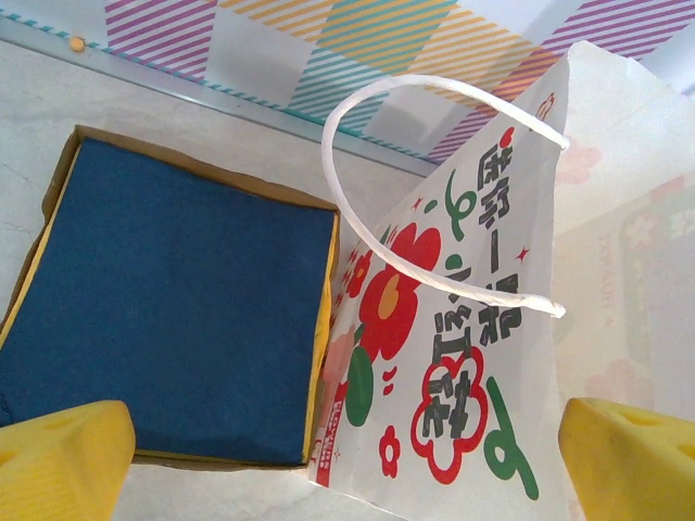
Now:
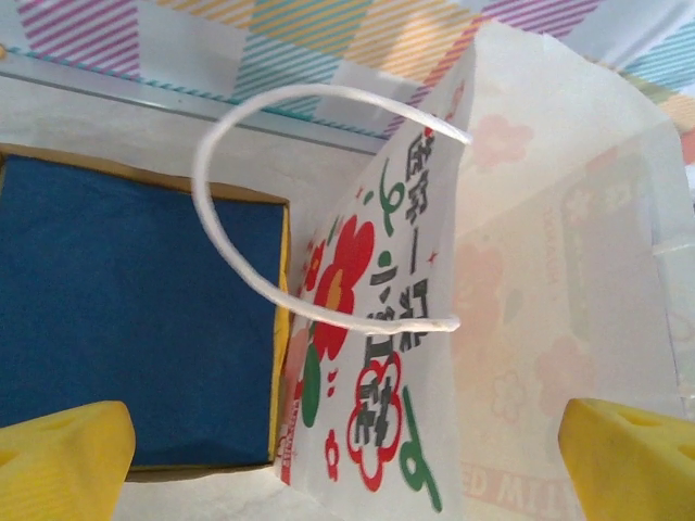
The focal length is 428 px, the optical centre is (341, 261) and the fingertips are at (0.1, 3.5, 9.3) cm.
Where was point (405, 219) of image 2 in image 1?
[479, 224]
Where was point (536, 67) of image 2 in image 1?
[618, 91]
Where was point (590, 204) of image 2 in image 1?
[652, 230]
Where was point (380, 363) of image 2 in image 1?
[453, 358]
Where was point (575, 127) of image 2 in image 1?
[645, 154]
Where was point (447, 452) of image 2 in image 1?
[548, 438]
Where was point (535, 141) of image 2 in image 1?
[602, 164]
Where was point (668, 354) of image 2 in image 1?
out of view
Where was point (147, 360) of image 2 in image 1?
[189, 349]
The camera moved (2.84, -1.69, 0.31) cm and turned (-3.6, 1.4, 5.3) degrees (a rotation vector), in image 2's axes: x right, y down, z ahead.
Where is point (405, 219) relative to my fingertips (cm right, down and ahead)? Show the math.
Match in image 1: (479, 224)
Lens distortion: small
With the camera's turn undone = (479, 224) rotated by (3.6, -1.4, -5.3) degrees = (463, 185)
Shift in x = 463 - 405 = 58 px
Pixels from centre = 463 - 341 = 122 px
Depth = (focal length × move right - pixels from centre × move ahead) / shift = (428 × 2.84 - 122 × 0.31) / 58 = (1215.52 - 37.82) / 58 = 1177.7 / 58 = 20.3 cm
Right of the camera = (x - centre x) × depth / focal length = (405 - 341) × 20.3 / 428 = 3.0 cm
Down from the camera = (y - centre y) × depth / focal length = (219 - 261) × 20.3 / 428 = -2.0 cm
Offset = (right, down, depth) - fingertips = (3.0, -2.0, 20.3) - (0.1, 3.5, 9.3) = (2.9, -5.5, 11.0) cm
Between the fingers? no
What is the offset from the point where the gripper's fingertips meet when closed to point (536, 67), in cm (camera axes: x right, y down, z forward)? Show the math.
Match in image 1: (618, 91)
Lens distortion: small
With the camera's turn undone = (618, 91) rotated by (3.6, -1.4, -5.3) degrees = (593, 37)
Shift in x = 593 - 536 = 57 px
Pixels from centre = 593 - 341 = 252 px
Depth = (focal length × move right - pixels from centre × move ahead) / shift = (428 × 2.84 - 252 × 0.31) / 57 = (1215.52 - 78.12) / 57 = 1137.4 / 57 = 20.0 cm
Right of the camera ≈ 9.3 cm
Down from the camera ≈ -9.2 cm
Offset = (right, down, depth) - fingertips = (9.3, -9.2, 20.0) - (0.1, 3.5, 9.3) = (9.2, -12.7, 10.7) cm
Between the fingers? no
